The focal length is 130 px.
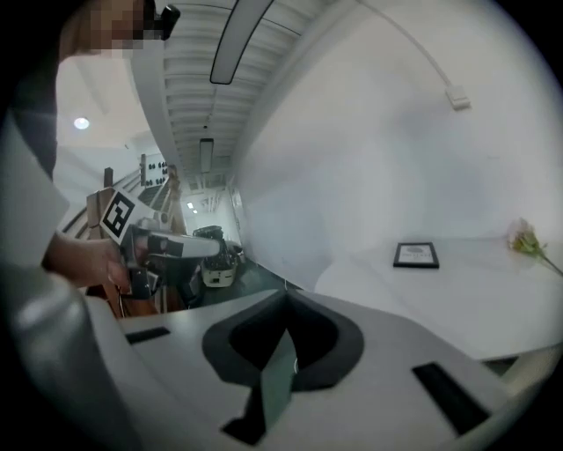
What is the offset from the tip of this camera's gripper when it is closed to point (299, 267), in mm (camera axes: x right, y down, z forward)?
(160, 435, 1348)

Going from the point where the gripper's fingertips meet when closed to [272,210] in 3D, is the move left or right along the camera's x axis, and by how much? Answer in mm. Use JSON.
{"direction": "left", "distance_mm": 170}

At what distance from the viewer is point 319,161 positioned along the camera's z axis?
2.956 ft

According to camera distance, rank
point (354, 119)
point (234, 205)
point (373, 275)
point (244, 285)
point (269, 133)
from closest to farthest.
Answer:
point (373, 275) < point (354, 119) < point (269, 133) < point (244, 285) < point (234, 205)

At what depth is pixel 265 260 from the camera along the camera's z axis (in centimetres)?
236.1

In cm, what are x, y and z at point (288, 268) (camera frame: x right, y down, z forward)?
(2.7, 58.0, 169.6)

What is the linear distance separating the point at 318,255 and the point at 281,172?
0.909m

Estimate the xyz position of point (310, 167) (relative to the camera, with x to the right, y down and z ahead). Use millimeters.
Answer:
(196, -446, 989)

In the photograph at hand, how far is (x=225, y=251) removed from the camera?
115.97 inches

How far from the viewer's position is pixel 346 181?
2.528ft

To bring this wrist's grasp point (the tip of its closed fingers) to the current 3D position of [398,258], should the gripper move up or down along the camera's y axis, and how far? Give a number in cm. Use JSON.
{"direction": "down", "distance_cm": 7.2}

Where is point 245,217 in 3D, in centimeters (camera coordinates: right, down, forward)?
(-86.2, -15.4, 276.9)

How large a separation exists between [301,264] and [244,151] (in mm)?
2065

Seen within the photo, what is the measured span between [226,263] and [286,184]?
2431 millimetres

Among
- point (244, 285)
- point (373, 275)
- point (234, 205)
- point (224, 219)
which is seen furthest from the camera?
point (224, 219)

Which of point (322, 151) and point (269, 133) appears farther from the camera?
point (269, 133)

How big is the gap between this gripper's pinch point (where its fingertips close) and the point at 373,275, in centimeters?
41.7

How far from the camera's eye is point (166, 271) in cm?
17.5

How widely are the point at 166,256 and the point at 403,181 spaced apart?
86.3 centimetres

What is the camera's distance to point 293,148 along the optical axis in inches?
42.96

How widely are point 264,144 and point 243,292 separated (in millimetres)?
2124

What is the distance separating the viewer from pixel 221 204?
4482 mm

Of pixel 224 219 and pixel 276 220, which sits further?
pixel 224 219

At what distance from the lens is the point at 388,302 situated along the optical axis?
0.808 feet

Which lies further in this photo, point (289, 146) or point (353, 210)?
point (289, 146)

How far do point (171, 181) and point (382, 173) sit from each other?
2975mm

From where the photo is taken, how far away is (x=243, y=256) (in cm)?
374.0
